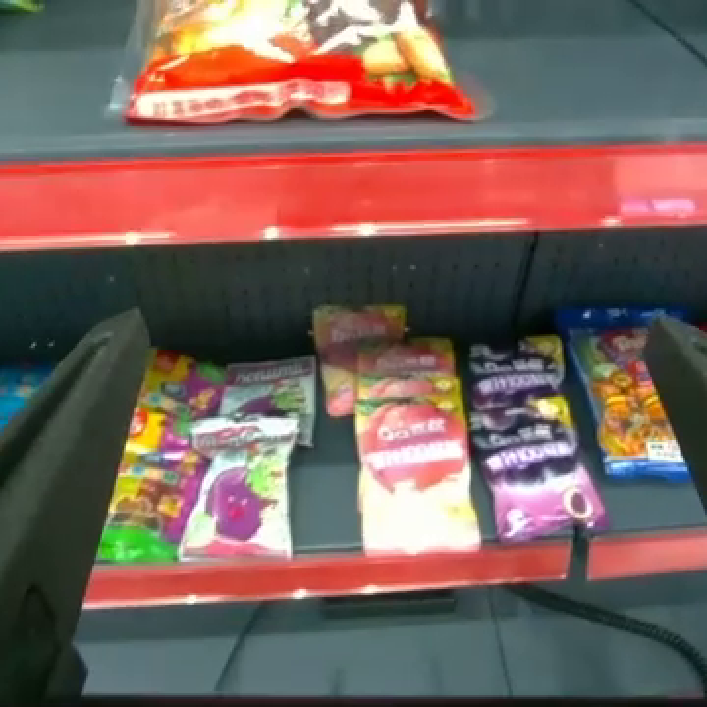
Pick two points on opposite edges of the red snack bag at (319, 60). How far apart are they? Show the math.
True size ≈ 15.2 cm
Edges: (146, 60), (444, 60)
Apparent size = 444 − 146 = 298 px
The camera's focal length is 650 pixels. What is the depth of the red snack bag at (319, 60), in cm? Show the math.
Distance from the camera = focal length × true size / apparent size = 650 × 15.2 / 298 = 33.2 cm
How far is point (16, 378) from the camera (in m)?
0.744
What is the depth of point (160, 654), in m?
0.914
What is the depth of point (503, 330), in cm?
80.9
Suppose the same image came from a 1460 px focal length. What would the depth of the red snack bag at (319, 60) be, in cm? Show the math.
Distance from the camera = focal length × true size / apparent size = 1460 × 15.2 / 298 = 74.5 cm
